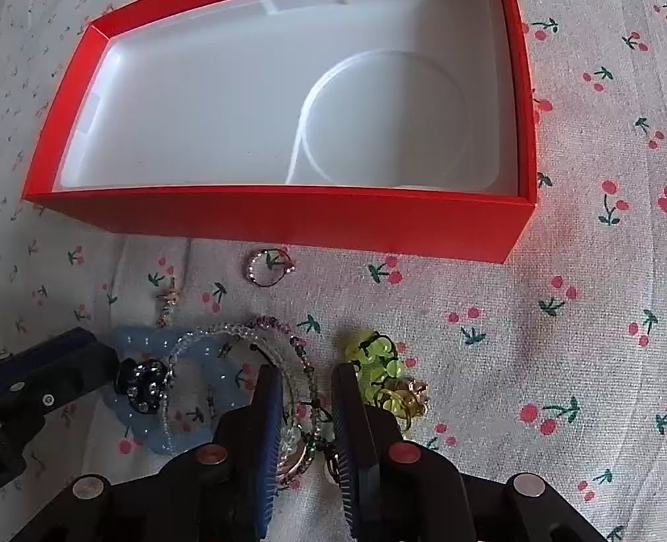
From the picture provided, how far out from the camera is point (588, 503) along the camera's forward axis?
9.8 cm

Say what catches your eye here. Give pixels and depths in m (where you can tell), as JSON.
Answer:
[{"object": "ring", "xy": [266, 267]}, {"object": "blue bead bracelet", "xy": [138, 344]}, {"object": "red box", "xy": [279, 211], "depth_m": 0.108}]

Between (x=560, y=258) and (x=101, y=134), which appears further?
(x=101, y=134)

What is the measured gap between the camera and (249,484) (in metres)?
0.068

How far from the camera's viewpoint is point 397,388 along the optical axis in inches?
4.94

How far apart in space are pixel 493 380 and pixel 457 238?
0.047m

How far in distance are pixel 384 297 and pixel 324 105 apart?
0.065 m

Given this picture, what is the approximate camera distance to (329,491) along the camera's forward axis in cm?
12.6

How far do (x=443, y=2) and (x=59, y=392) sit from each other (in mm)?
198

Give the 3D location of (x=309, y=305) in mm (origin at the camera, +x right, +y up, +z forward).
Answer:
(-8, -12, 142)

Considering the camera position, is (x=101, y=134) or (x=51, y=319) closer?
(x=101, y=134)

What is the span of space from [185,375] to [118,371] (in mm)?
30

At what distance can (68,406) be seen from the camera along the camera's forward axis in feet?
0.542

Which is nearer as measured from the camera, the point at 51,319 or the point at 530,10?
the point at 530,10

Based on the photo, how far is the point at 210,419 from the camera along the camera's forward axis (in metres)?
0.146

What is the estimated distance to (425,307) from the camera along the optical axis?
12.9cm

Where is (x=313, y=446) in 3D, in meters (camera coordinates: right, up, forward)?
(-0.006, -0.060, 0.130)

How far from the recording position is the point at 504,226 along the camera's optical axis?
90 millimetres
